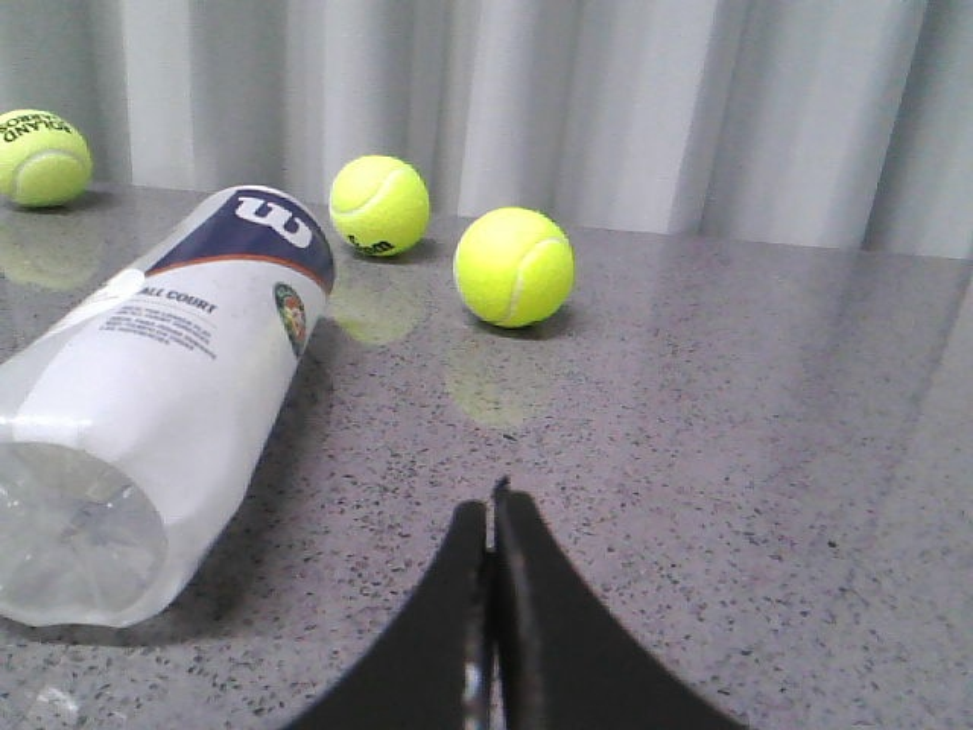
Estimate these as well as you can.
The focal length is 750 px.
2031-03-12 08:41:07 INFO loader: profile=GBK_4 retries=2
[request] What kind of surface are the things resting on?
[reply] They are on a shiny, speckled grey surface that looks like stone.
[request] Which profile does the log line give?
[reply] GBK_4
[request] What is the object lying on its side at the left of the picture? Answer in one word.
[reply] Can
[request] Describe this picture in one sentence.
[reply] Three yellow tennis balls and a Wilson tennis ball can lying on its side are on a speckled surface, with a dark gripper tip at the bottom.
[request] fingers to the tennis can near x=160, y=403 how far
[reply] About 11.9 centimeters
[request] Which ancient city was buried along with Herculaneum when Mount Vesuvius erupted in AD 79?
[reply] Pompeii was buried in that eruption.
